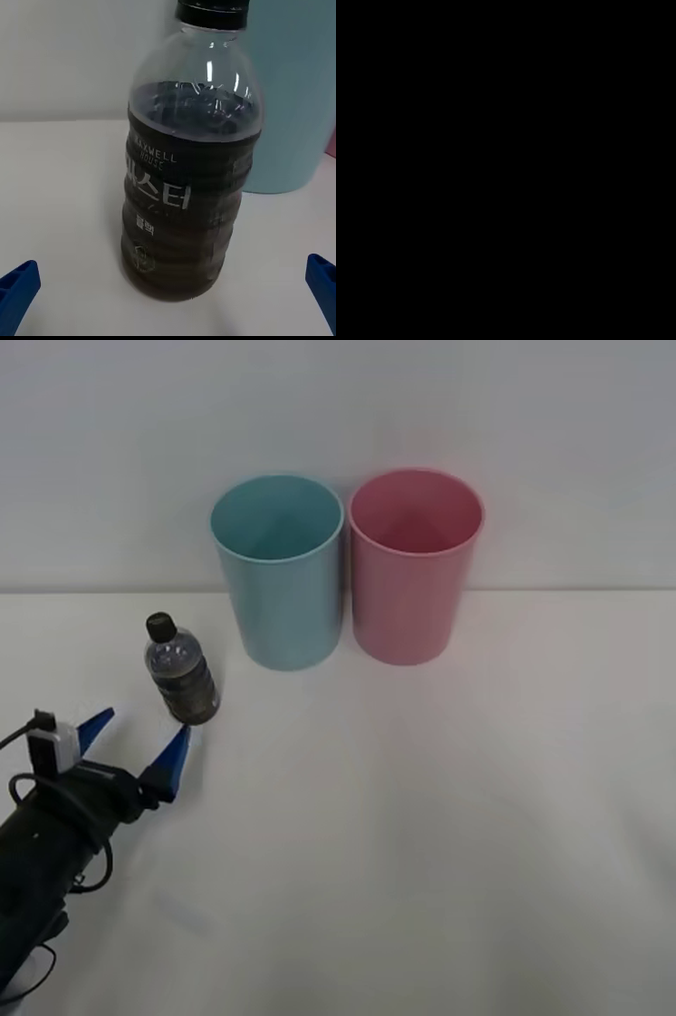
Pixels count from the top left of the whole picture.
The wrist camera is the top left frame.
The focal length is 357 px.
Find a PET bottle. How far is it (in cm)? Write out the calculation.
Pixel: (190, 148)
Edges: (129, 129), (259, 136)
Size in pixels = √((259 − 129)² + (136 − 129)²) = 130 px
True size ≈ 6.3 cm
Distance = focal length × true size / size in pixels = 357 × 6.3 / 130 = 17.3 cm
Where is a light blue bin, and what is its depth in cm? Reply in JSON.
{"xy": [323, 29], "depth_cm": 25.2}
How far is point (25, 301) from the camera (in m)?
0.134
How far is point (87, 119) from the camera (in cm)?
42.2
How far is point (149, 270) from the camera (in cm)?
20.8
